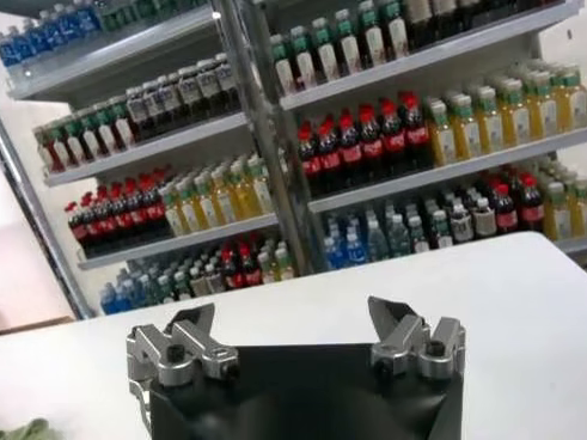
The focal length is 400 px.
**Question:** From this vantage point, how far off is pixel (x=248, y=110)? A rough figure will do.
**Answer:** 4 ft

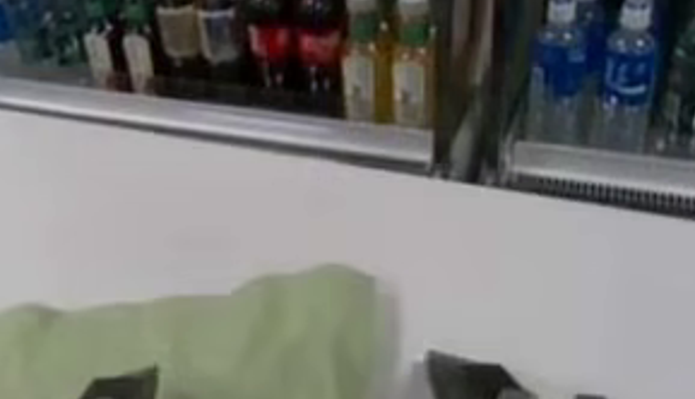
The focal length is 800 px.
**Question:** From this vantage point, how far off is pixel (x=410, y=58)? A rough figure will do.
**Answer:** 4 ft

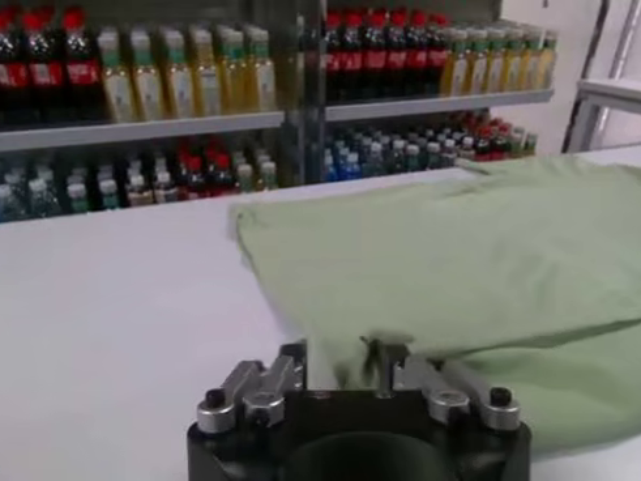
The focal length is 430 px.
**Question:** From this vantage point, how far off is pixel (x=611, y=76)? A rough figure will do.
**Answer:** 8 ft

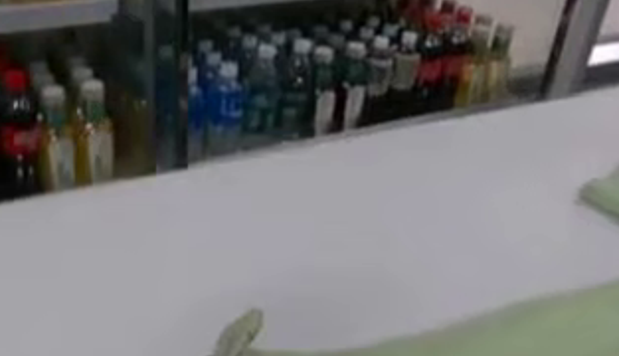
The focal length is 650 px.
**Question:** From this vantage point, how far off is pixel (x=109, y=131)? A rough figure will do.
**Answer:** 4 ft

